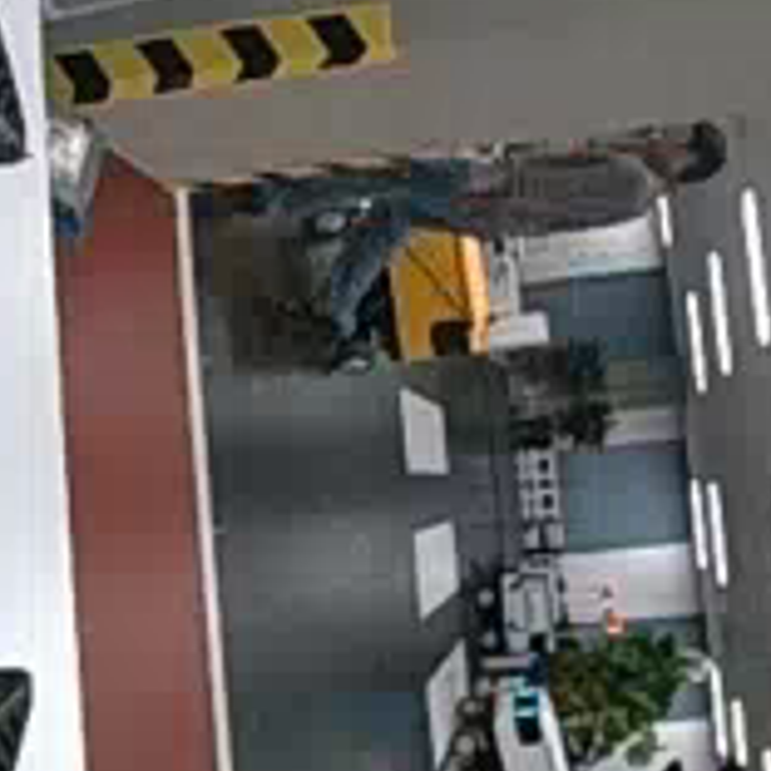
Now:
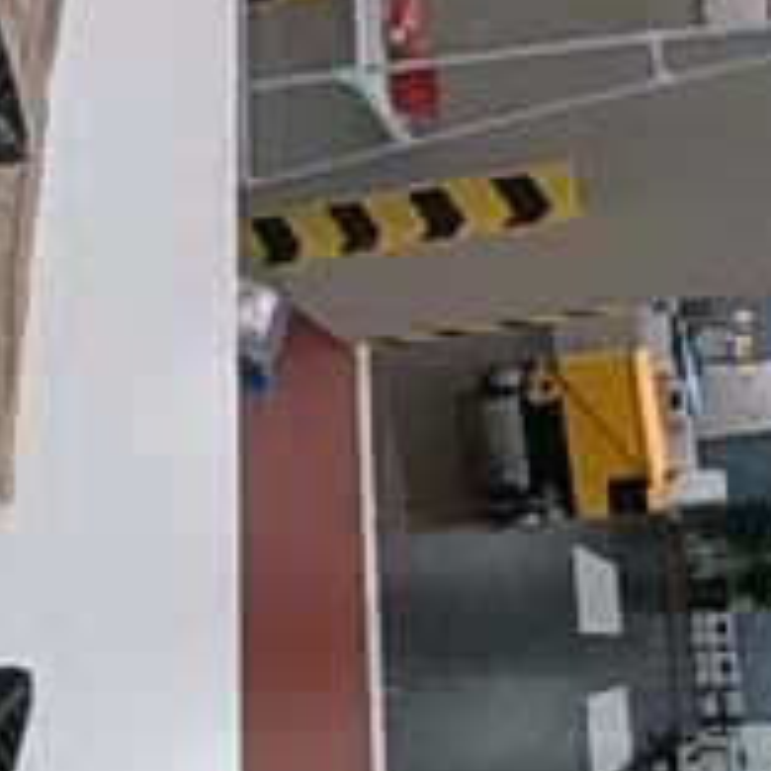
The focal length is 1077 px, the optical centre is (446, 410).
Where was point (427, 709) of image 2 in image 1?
[258, 549]
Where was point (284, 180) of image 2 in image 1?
[90, 12]
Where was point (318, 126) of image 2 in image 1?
out of view
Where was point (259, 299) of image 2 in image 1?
[69, 139]
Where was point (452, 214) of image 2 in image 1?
[267, 55]
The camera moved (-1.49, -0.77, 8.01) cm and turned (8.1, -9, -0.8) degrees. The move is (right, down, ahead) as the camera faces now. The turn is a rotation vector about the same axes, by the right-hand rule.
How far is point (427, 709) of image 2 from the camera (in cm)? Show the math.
Same point in image 1: (258, 549)
Lens distortion: small
With the camera's turn undone = (258, 549) rotated by (-8.1, 9, 0.8) degrees = (423, 703)
Parallax in y = 703 - 709 = -6 px, too small to triangulate
Depth by eye ≈ 363.1 cm
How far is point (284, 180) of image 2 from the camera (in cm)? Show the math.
Same point in image 1: (90, 12)
Lens distortion: small
With the camera's turn undone = (90, 12) rotated by (-8.1, 9, 0.8) degrees = (284, 186)
Parallax in y = 186 - 180 = 6 px, too small to triangulate
Depth by eye ≈ 236.9 cm
